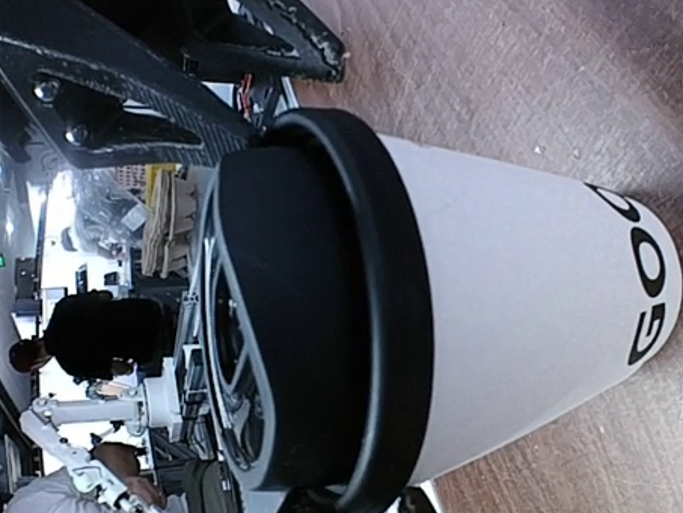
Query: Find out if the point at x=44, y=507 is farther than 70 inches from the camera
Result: No
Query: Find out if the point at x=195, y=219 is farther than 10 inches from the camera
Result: Yes
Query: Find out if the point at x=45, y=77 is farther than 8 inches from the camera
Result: No
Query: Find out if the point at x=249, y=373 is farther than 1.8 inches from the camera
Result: Yes
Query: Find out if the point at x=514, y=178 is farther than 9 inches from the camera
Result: No
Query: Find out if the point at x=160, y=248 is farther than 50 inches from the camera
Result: No
